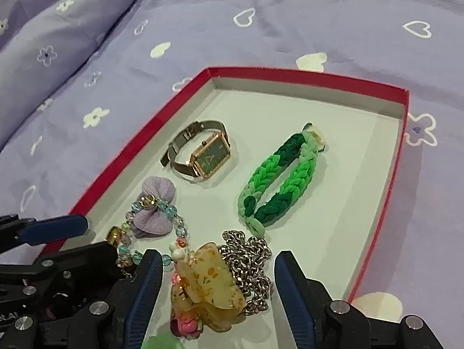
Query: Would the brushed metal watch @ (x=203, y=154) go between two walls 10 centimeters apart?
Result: yes
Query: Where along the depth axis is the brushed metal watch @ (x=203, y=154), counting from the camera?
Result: 20.6 centimeters
